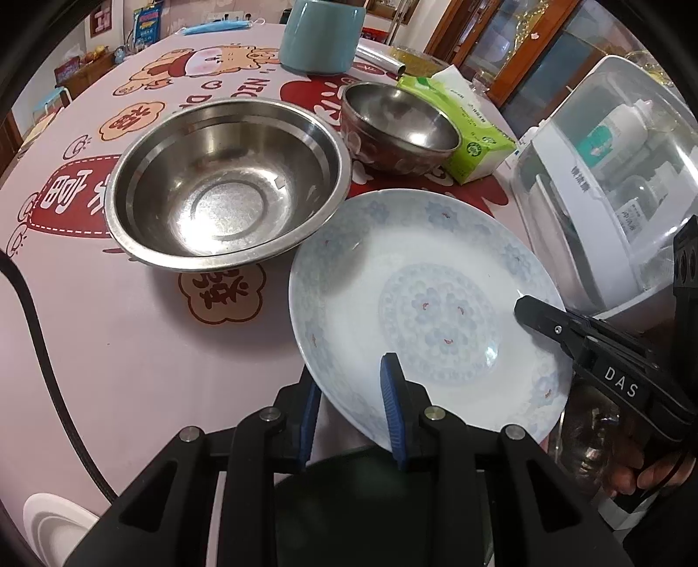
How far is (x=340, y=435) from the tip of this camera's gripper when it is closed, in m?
0.044

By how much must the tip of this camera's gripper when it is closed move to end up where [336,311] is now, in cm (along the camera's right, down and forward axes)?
(-0.6, -2.7, 0.9)

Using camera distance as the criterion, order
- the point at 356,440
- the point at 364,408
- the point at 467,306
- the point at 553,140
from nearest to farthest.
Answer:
1. the point at 364,408
2. the point at 356,440
3. the point at 467,306
4. the point at 553,140

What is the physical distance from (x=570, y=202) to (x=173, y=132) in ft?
1.106

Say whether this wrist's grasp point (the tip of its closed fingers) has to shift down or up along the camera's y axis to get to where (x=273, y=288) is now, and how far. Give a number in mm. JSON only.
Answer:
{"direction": "up", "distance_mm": 40}

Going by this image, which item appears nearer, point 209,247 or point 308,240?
point 308,240

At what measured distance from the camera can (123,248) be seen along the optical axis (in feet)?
0.303

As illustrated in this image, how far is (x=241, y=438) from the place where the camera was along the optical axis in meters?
0.064

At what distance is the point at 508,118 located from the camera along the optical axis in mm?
462

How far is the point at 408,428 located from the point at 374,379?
58 mm

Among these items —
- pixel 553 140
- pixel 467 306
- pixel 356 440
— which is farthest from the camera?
pixel 553 140

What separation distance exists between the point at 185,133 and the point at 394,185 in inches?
6.99

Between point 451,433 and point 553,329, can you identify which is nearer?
point 451,433

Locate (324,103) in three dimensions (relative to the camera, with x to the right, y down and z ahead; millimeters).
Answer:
(-27, -223, 252)

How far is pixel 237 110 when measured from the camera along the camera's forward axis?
152mm

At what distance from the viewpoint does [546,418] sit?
108 millimetres

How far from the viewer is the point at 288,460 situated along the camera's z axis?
2.49 inches

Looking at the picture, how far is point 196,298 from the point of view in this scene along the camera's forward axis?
0.142 meters

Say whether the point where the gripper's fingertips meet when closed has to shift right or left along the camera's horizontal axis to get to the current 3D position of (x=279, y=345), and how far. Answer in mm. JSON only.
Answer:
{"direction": "left", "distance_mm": 38}

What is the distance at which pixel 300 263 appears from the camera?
0.126 meters

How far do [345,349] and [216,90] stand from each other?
1.080 feet

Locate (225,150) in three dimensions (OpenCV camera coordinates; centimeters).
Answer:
(-9.1, -10.9, 16.5)

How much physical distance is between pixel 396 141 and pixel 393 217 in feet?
0.187

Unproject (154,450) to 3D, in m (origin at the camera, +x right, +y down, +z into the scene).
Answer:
(-0.108, 0.086, 0.102)

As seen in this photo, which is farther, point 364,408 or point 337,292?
point 337,292

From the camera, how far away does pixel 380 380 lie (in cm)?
12.0

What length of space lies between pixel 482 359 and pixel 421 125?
0.680 ft
